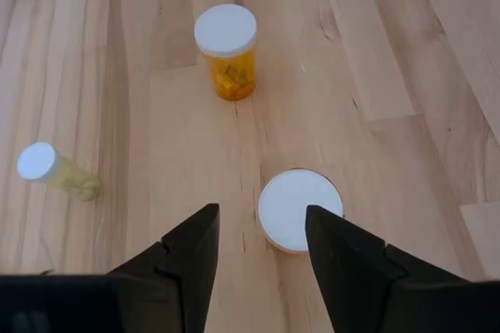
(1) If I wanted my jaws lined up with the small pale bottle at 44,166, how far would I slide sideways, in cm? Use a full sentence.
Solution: Seen from the wrist camera, the small pale bottle at 44,166 is offset from the fingertips by 13.6 cm to the left.
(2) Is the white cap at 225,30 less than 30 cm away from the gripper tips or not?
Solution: Yes.
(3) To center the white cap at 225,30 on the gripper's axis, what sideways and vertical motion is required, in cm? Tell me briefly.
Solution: Shift 2.1 cm to the left and 7.6 cm up.
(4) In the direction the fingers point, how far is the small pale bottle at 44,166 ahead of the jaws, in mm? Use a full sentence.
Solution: The small pale bottle at 44,166 lies ahead of the gripper tips, along the gripper axis, by 83 mm.
